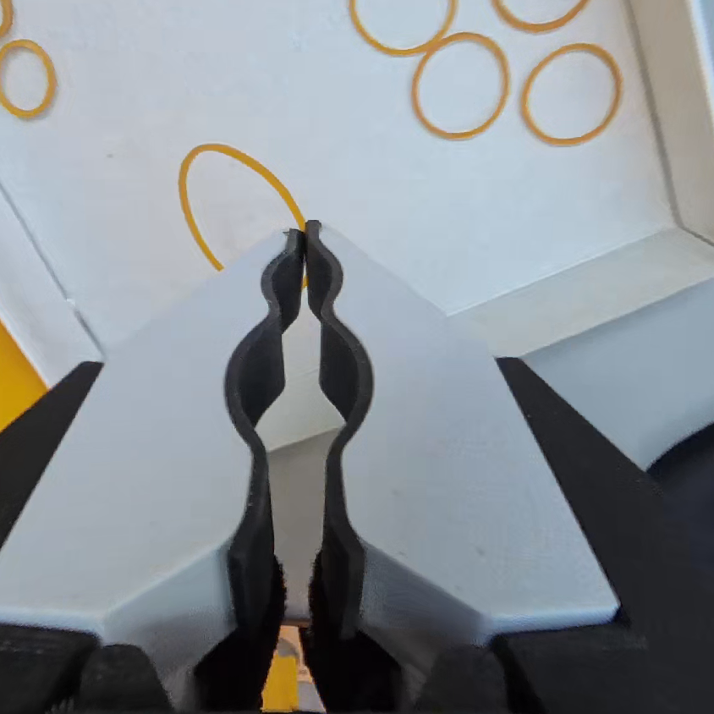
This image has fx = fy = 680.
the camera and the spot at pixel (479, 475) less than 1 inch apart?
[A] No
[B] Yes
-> [A] No
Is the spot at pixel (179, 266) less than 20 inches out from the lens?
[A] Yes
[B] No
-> [A] Yes
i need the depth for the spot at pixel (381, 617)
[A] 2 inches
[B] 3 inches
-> [B] 3 inches
